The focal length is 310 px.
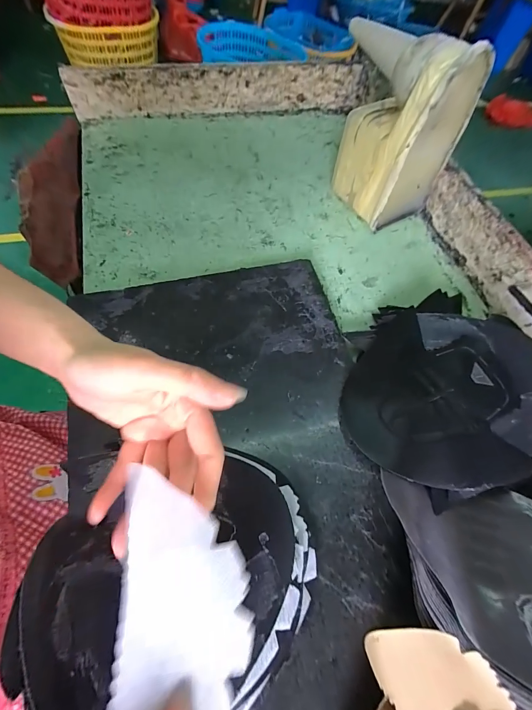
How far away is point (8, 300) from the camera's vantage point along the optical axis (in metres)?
0.216

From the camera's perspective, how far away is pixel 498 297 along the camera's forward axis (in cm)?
42.3

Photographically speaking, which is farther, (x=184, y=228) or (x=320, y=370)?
(x=184, y=228)

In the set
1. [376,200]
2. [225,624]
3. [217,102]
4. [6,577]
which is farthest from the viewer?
[217,102]

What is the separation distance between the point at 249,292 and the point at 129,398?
22.1 cm

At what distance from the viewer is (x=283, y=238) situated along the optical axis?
0.463 metres

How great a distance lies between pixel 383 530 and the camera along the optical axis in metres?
0.274

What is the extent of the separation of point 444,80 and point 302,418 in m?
0.385

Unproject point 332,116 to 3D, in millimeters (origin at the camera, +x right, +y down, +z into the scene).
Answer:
(137, -493, 645)

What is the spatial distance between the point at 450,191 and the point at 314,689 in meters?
0.591

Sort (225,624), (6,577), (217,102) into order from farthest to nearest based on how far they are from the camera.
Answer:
(217,102) → (6,577) → (225,624)

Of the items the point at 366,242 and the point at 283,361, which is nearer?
the point at 283,361

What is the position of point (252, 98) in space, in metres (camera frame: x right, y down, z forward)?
(-0.026, -0.501, 0.611)

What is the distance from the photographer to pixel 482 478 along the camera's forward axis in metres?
0.296

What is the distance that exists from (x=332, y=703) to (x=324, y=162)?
0.689m

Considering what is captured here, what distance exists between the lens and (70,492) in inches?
9.13

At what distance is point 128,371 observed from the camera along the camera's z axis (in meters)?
0.175

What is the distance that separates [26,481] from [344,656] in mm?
325

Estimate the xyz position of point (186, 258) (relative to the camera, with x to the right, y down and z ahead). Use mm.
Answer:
(-110, -133, 430)

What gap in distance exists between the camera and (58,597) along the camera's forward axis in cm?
18.0

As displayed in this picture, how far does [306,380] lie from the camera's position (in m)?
0.334

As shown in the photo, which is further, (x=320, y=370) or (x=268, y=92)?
(x=268, y=92)

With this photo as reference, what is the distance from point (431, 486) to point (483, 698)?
135 mm
